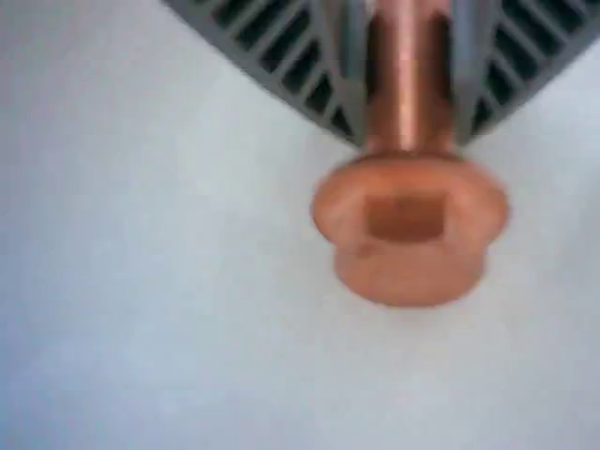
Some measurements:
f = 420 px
point 414,394 vs point 84,146 depth delta (inches): 1.4
point 194,135 vs point 225,360 closest: point 194,135
viewer distance to point 412,409 (inches): 6.6
